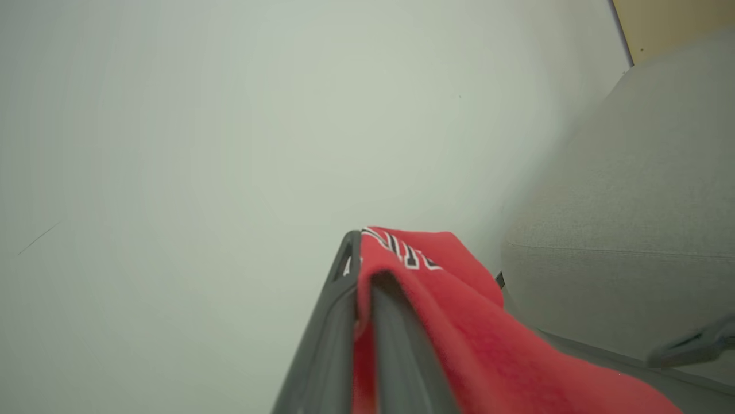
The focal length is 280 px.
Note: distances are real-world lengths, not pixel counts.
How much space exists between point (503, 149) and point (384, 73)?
1.597ft

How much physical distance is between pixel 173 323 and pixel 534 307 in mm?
763

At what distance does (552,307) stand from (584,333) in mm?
73

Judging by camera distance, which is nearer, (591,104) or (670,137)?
(670,137)

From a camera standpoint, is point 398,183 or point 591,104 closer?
point 398,183

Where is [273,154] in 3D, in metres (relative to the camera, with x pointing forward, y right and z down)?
(0.633, -0.217, -0.148)

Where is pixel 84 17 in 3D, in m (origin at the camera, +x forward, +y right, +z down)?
(0.477, -0.534, -0.380)

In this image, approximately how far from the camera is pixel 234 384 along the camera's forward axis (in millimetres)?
591

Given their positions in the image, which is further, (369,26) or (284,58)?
(369,26)

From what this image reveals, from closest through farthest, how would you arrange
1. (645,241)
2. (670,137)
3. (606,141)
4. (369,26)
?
(645,241) < (670,137) < (606,141) < (369,26)

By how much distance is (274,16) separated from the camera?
62.7cm

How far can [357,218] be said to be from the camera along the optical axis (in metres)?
0.72

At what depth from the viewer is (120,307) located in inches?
20.12

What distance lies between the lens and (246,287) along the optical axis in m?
0.61

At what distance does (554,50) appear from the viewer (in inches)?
41.69

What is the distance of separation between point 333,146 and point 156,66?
394 millimetres

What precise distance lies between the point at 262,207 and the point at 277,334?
11.56 inches

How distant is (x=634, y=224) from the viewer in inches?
16.56

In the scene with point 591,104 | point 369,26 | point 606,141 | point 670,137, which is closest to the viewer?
point 670,137

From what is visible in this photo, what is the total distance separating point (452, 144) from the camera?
851 mm

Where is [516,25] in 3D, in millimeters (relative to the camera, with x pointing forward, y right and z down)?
(962, 532, -697)

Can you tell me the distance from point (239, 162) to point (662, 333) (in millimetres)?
823

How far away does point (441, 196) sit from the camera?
33.12 inches
